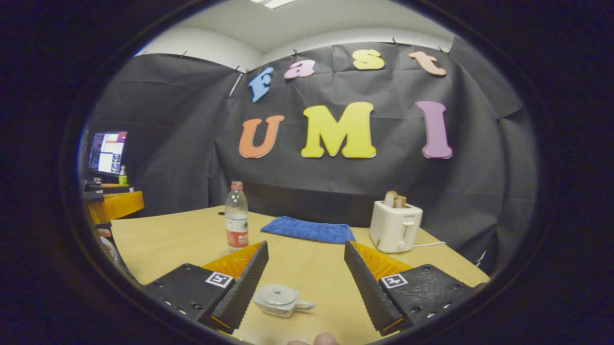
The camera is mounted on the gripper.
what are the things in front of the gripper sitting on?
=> a light wooden-looking table
How far from the camera would you say the blue cloth at (308, 229) is?
=> 61 cm
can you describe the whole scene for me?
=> a gripper with two black and orange jaws is reaching over a light wood-coloured table that holds a clear bottle, a blue cloth, a white toaster and a small pale object. behind it, colourful letters spelling 'fast umi' hang on a black backdrop. there's a lit screen off to the left.
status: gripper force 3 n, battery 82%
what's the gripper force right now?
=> the gripper force is 3 n.
Quick one: depth of the point at (281, 300)?
=> 16 cm
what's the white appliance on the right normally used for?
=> toasting bread
